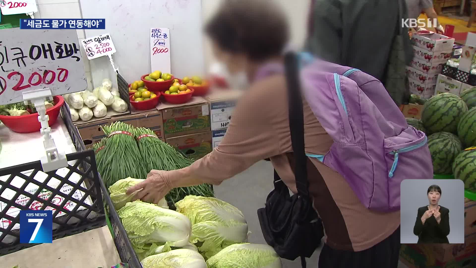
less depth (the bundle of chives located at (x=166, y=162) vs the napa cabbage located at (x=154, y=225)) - The napa cabbage.
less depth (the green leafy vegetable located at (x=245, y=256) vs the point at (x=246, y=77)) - The point at (x=246, y=77).
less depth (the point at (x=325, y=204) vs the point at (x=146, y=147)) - The point at (x=325, y=204).
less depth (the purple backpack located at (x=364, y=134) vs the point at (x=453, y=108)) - The purple backpack located at (x=364, y=134).
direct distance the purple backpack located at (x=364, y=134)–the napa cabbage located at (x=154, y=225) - 0.70 m.
